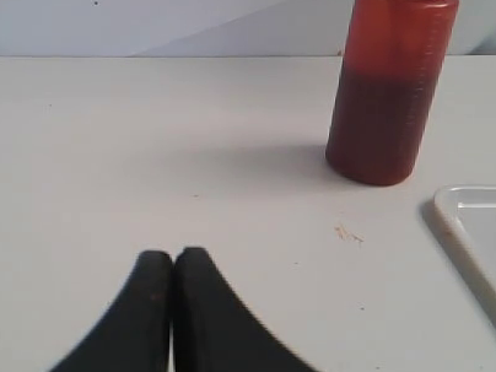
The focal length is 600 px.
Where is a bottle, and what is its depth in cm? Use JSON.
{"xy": [405, 7], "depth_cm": 41.2}
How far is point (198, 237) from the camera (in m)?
0.42
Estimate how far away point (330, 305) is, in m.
0.37
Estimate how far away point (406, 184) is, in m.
0.48
